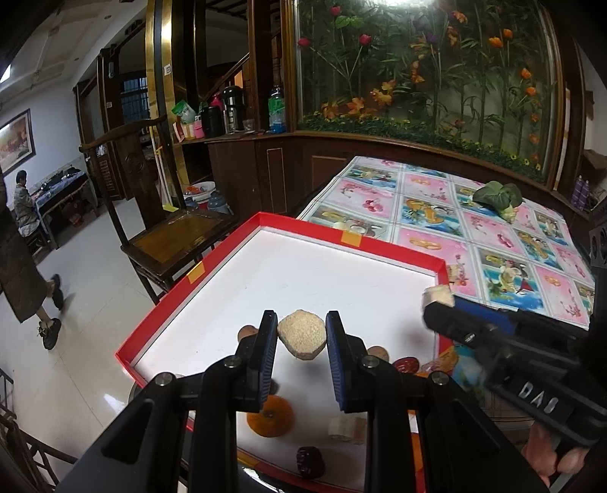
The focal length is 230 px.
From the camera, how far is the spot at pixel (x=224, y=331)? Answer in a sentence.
The picture puts the spot at pixel (x=224, y=331) at a depth of 20.4 centimeters.
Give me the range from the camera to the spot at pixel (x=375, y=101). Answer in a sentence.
The distance from the camera to the spot at pixel (x=375, y=101) is 108.5 centimeters.
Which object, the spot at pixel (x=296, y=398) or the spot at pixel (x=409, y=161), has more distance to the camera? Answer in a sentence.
Seen from the camera, of the spot at pixel (x=296, y=398) and the spot at pixel (x=409, y=161) the further one is the spot at pixel (x=409, y=161).
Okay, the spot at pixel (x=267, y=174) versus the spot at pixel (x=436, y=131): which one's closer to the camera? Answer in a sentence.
In the depth comparison of the spot at pixel (x=267, y=174) and the spot at pixel (x=436, y=131), the closer one is the spot at pixel (x=436, y=131).
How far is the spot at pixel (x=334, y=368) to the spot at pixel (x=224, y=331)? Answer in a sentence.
Measured point to point, the spot at pixel (x=334, y=368) and the spot at pixel (x=224, y=331) are 14.9 centimeters apart.
